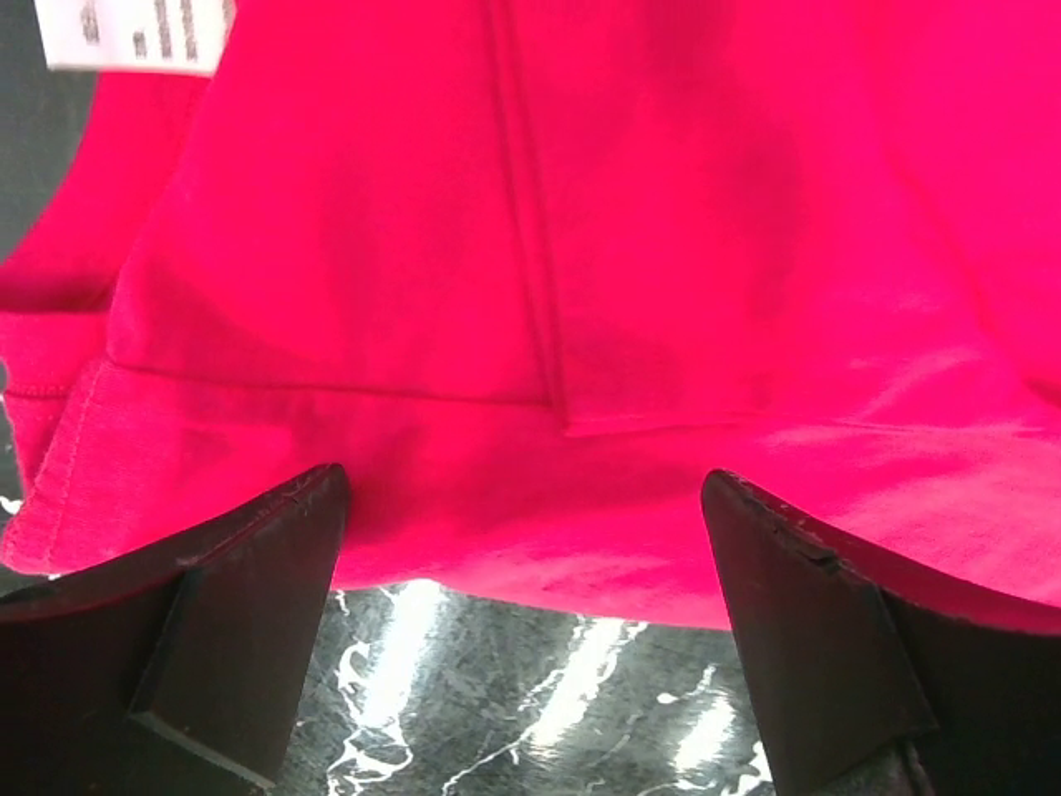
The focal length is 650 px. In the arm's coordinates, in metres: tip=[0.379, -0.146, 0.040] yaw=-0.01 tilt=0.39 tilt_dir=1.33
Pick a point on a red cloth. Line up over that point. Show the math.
Red cloth: at (536, 264)
Spot straight below the gripper: (523, 478)
Error right in the picture ≈ 0.004 m
Error up in the picture ≈ 0.049 m
Picture right, in the arm's axes = (cos(yaw), sin(yaw)) = (cos(-0.01), sin(-0.01)) = (1.000, -0.010)
Picture up, in the arm's axes = (-sin(yaw), cos(yaw)) = (0.010, 1.000)
Move = error right × picture right + error up × picture up = 0.004 × (1.000, -0.010) + 0.049 × (0.010, 1.000) = (0.004, 0.049) m
Goal = tip + move = (0.379, -0.146) + (0.004, 0.049) = (0.383, -0.097) m
Length of the move = √(0.004² + 0.049²) = 0.049 m
Lined up before moving (within 0.02 m)? 0.049 ≥ 0.02, so no
